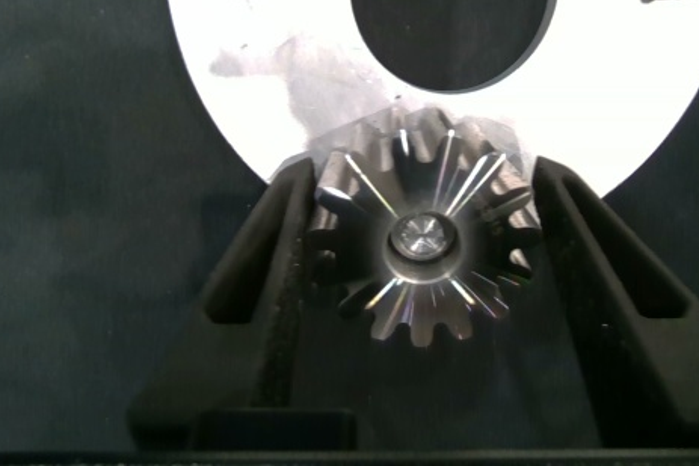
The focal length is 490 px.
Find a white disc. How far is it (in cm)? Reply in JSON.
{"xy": [591, 101], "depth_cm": 12.6}
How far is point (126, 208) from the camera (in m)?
0.141
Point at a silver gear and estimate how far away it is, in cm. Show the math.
Location: (426, 226)
Edges: (317, 206), (524, 247)
Span in the image = √((524 - 317)² + (247 - 206)²) = 211 px
True span ≈ 4.6 cm
Depth = focal length · true span / span in the image = 490 · 4.6 / 211 = 10.7 cm
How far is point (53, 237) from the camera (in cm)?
14.4
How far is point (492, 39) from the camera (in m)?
0.126
